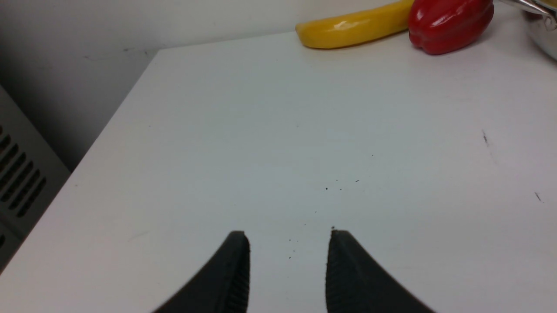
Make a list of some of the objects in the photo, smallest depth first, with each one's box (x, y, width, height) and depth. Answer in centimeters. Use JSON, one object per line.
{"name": "red bell pepper", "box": [408, 0, 86, 55], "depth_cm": 40.3}
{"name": "yellow squash", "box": [295, 0, 119, 49], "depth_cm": 45.5}

